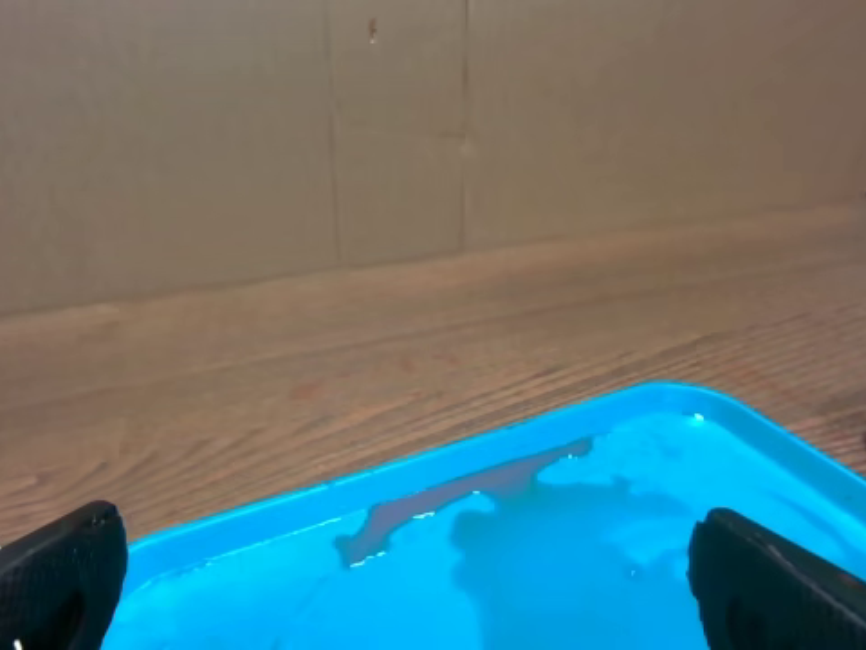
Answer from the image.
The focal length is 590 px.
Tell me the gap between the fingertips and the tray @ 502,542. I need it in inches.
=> 9.2 inches
